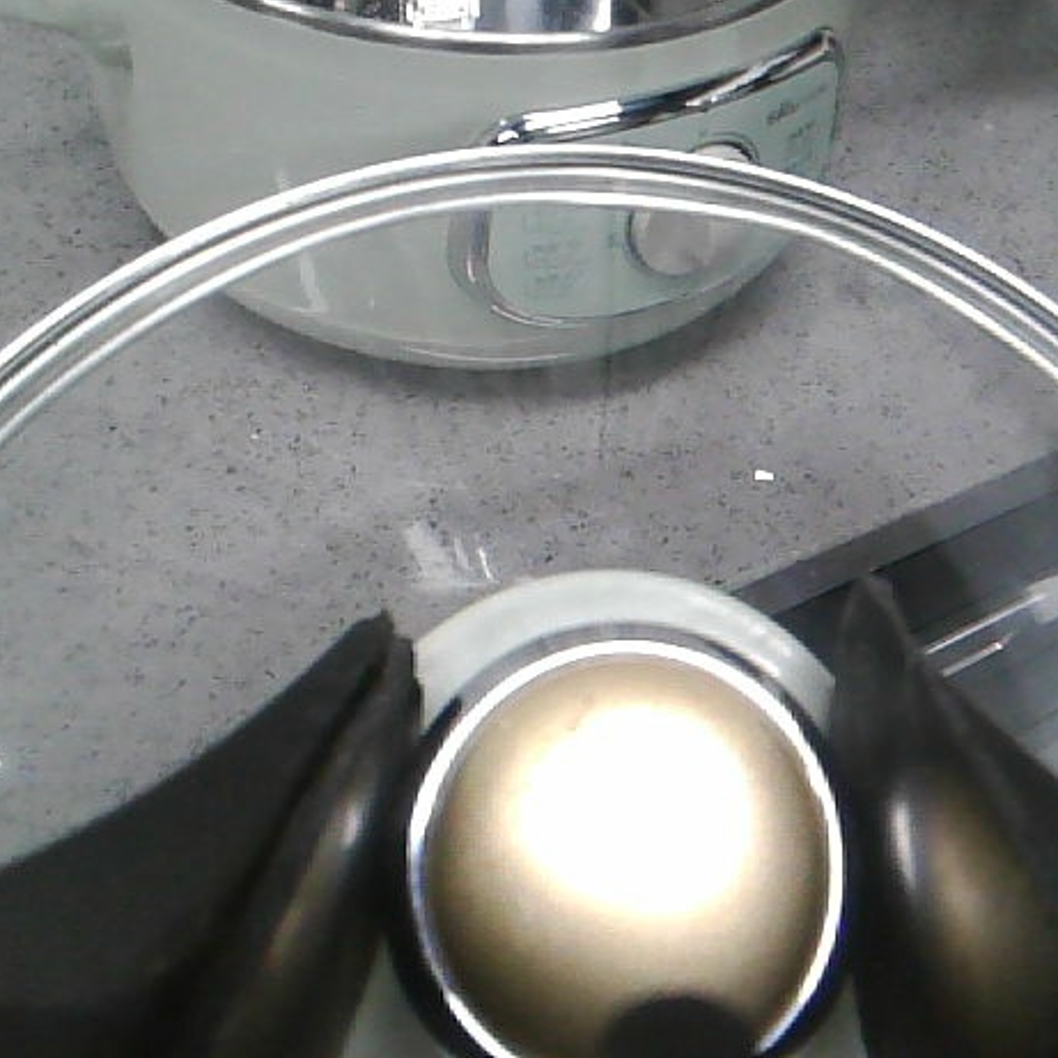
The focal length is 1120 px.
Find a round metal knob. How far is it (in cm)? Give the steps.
Position in the image: (627, 845)
Opposite edges: (411, 861), (839, 835)
Size in the image = sqrt((839 - 411)^2 + (861 - 835)^2) = 429 px
True size ≈ 3.8 cm
Distance = focal length * true size / size in the image = 1120 * 3.8 / 429 = 9.9 cm
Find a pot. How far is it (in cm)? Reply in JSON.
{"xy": [253, 76], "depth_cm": 27.4}
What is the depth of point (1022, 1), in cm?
54.3
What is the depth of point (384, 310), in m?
0.32
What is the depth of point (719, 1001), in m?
0.09
